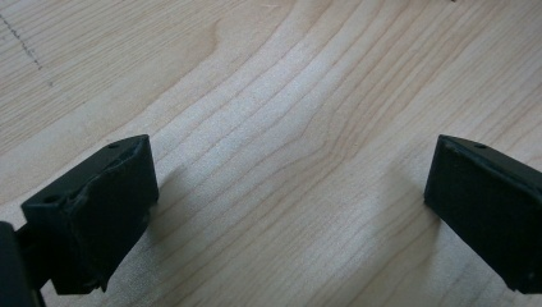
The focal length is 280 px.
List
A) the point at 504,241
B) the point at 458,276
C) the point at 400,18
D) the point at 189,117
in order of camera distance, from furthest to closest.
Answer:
1. the point at 400,18
2. the point at 189,117
3. the point at 458,276
4. the point at 504,241

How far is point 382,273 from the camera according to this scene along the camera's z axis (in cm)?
8.6

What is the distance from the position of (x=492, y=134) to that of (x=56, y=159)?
0.530 ft

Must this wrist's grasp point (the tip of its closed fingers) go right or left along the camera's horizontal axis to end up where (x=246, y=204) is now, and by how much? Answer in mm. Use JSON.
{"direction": "left", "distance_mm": 18}

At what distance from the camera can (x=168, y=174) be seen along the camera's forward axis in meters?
0.097

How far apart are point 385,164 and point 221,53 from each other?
8.0 cm

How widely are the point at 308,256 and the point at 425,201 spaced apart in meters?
0.044

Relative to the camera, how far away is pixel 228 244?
89mm

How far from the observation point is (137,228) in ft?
0.245

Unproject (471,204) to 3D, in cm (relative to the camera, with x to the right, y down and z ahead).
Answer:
(5.1, 1.3, 7.0)

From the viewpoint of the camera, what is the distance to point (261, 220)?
9.2cm

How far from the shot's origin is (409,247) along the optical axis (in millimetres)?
89

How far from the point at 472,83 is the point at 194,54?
0.381 ft

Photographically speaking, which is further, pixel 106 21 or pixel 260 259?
pixel 106 21

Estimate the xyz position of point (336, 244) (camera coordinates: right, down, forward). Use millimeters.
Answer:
(21, 29, 89)

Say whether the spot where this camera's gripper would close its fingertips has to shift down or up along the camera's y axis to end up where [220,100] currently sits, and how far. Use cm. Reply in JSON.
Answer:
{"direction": "up", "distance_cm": 2.3}

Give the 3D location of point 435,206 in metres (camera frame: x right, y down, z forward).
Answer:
(0.053, 0.017, 0.089)

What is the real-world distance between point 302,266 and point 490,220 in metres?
0.051

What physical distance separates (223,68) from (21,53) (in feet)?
0.286

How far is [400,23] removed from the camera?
12.6 cm

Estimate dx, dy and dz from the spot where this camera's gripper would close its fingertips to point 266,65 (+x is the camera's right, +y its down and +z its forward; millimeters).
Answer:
(-12, -39, 4)

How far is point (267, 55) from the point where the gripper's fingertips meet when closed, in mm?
45

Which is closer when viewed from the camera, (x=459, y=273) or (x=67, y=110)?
(x=459, y=273)

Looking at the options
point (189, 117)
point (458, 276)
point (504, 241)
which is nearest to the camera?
point (504, 241)

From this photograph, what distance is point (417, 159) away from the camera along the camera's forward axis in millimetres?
100

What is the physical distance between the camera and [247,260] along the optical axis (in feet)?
0.285
